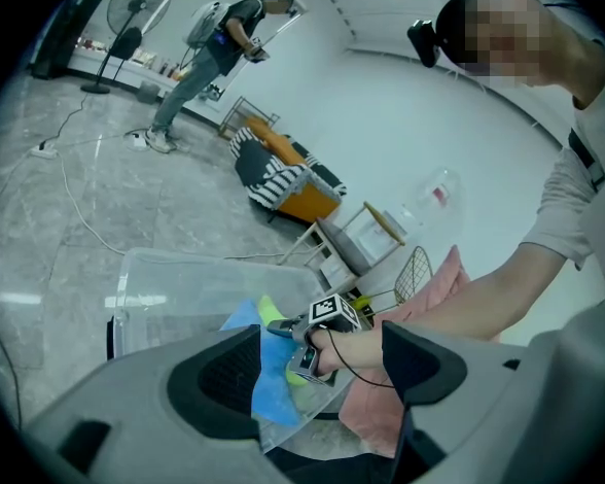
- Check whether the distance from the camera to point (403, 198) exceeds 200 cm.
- nope
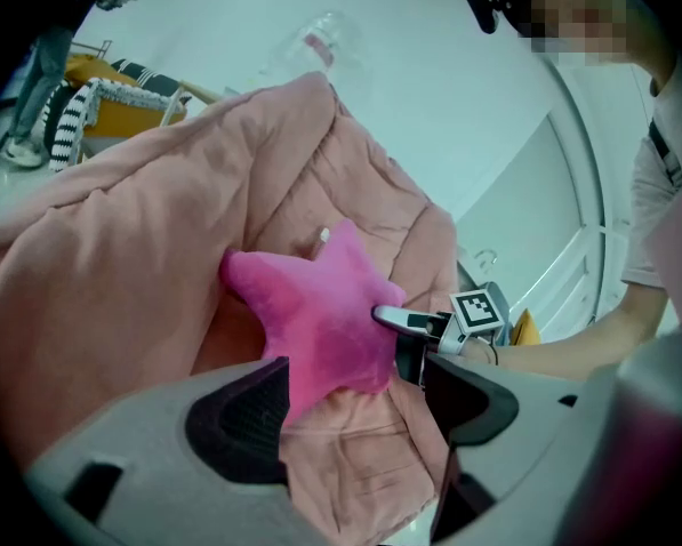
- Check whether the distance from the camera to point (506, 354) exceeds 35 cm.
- nope
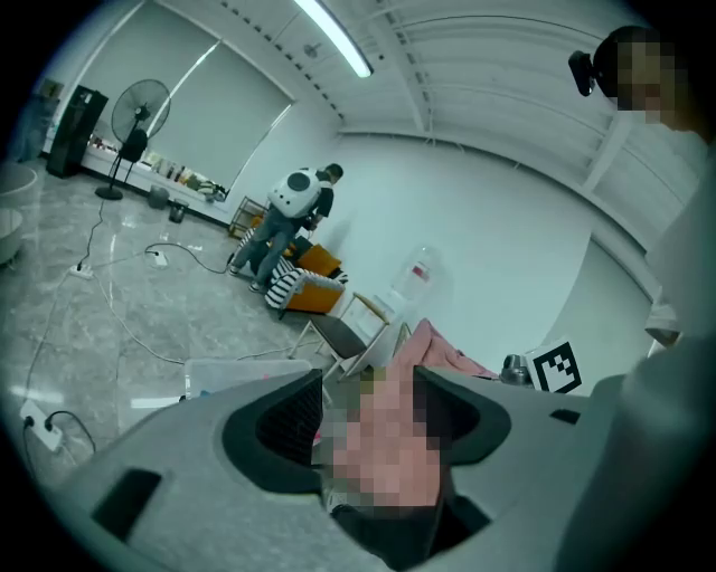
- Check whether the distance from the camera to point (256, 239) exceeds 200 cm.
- nope
